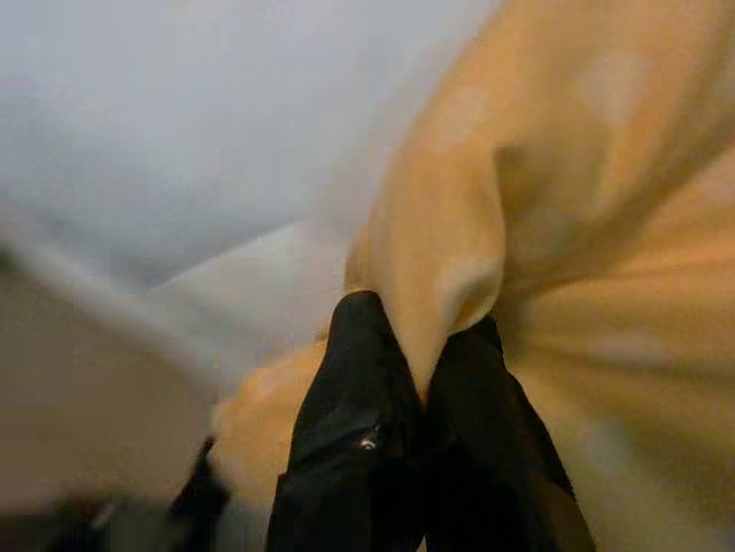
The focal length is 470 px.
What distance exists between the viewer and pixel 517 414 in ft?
0.199

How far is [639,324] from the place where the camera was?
3.15 inches

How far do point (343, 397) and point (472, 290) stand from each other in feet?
0.076

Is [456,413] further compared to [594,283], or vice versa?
[594,283]

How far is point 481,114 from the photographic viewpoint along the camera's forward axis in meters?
0.069

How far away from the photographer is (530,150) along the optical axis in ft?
0.225

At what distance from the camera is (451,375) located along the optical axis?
2.48 inches

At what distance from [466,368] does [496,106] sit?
3.9 centimetres

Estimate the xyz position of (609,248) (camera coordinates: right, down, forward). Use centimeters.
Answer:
(4.2, -0.4, 8.0)

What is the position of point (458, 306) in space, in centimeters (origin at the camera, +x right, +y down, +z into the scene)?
(1.3, 0.5, 6.5)

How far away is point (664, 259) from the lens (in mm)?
79

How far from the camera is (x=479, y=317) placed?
0.225 ft

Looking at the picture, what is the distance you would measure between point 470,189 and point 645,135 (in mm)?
29

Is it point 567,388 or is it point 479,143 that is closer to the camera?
point 479,143

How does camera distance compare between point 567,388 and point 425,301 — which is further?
point 567,388

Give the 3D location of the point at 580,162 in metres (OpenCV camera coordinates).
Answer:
(0.033, -0.017, 0.071)

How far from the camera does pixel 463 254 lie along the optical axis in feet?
0.211

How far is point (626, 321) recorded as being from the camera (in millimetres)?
80

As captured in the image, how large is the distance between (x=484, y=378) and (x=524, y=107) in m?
0.040

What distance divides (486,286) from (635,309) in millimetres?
33
